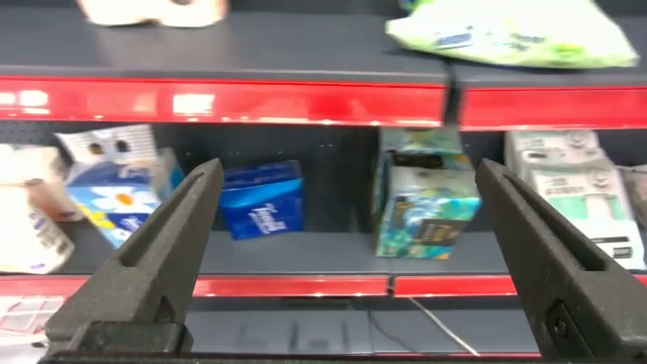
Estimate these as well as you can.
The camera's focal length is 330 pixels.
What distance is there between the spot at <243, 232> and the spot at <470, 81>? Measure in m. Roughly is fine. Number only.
0.49
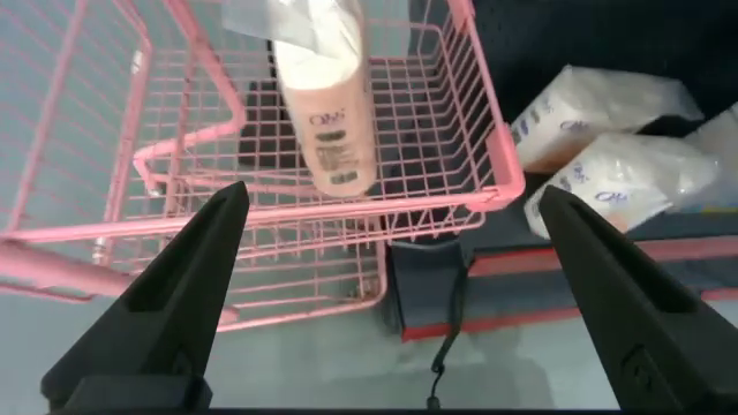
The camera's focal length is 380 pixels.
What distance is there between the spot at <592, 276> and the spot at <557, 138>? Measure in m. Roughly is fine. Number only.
0.47
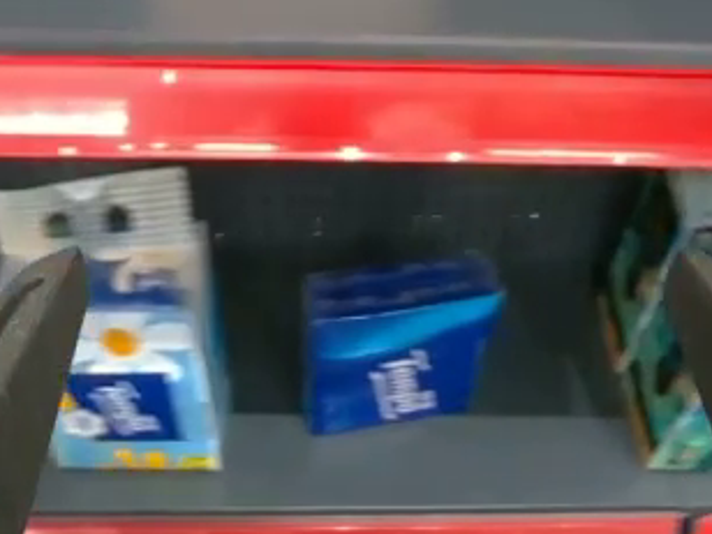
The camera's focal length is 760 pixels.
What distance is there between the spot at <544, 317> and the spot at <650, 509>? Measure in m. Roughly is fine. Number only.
0.21
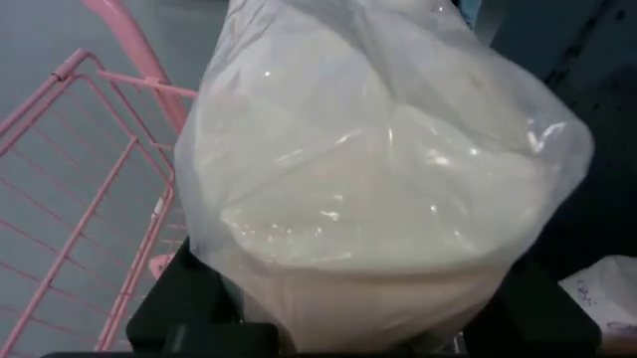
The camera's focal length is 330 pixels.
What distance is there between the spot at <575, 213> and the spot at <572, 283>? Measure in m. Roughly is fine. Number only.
0.13
